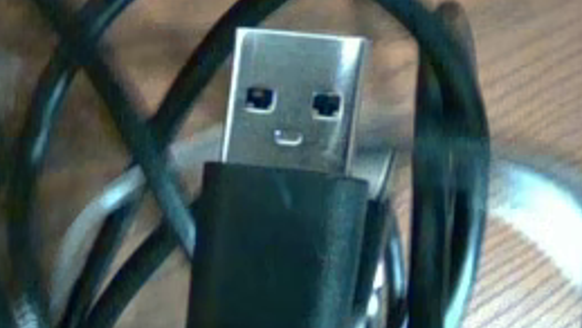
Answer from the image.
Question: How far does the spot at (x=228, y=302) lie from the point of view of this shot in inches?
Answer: 3 in

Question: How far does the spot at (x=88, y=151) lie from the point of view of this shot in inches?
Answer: 5 in

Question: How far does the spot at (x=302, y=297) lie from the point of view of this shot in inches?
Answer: 3 in

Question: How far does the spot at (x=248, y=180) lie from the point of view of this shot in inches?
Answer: 3 in

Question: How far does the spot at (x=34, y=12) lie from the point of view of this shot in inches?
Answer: 5 in

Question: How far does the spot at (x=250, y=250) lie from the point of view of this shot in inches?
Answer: 3 in

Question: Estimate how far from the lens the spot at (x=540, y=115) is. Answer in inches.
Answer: 9 in

